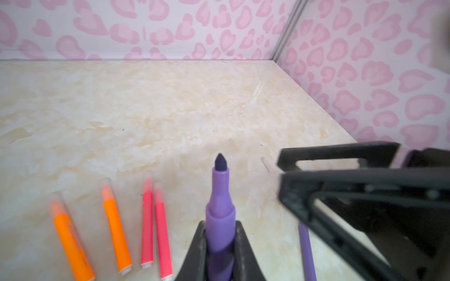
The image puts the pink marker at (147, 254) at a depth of 21.9 cm.
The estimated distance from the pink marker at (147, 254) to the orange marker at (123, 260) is 2.8 cm.
